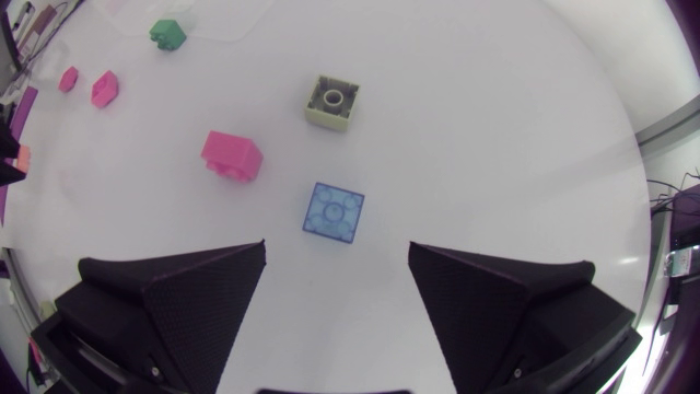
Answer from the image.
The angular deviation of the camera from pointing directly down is 11 deg.
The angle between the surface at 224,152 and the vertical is 88 deg.
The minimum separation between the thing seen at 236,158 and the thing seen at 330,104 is 4 centimeters.
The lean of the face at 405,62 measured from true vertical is 90 deg.
